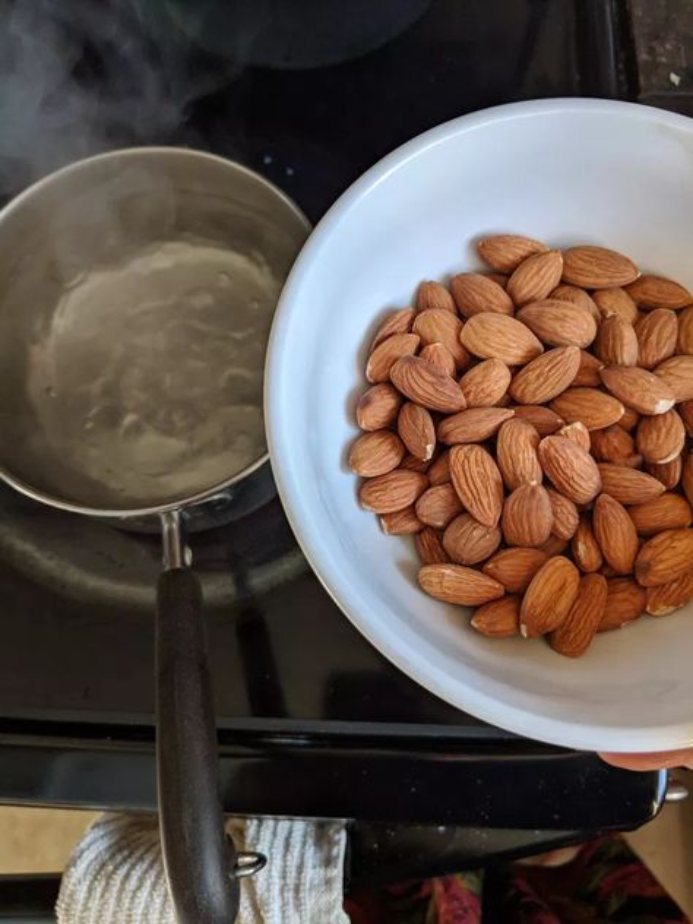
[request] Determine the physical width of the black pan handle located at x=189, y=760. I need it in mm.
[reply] 24 mm
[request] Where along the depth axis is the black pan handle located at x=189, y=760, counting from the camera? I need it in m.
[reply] Looks like 0.620 m.
